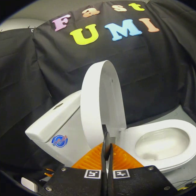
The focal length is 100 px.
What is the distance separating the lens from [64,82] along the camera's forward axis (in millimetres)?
1013

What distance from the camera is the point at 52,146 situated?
0.200 meters

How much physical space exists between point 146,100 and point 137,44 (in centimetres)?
73.1

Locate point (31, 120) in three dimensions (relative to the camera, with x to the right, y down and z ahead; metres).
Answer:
(-0.622, 0.223, 0.735)

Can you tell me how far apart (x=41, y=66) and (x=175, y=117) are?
1.687 meters

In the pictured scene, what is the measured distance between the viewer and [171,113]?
3.081 ft

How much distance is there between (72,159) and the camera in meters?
0.229

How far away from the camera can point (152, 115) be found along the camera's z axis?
3.470ft

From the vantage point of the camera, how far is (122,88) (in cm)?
99.5

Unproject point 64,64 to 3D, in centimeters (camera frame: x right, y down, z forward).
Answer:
(-37.9, -42.3, 97.6)

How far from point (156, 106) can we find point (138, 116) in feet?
0.860

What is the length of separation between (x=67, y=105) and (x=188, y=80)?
1258 mm

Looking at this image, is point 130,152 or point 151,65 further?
point 151,65

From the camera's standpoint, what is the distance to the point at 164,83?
92.4cm

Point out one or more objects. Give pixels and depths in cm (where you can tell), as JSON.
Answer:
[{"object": "white cistern", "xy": [55, 123], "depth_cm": 23.9}, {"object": "seat", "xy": [169, 141]}, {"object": "raised toilet lid", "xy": [100, 102]}]

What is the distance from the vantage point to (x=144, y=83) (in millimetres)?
953

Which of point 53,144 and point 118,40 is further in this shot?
point 118,40

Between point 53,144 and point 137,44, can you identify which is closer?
point 53,144
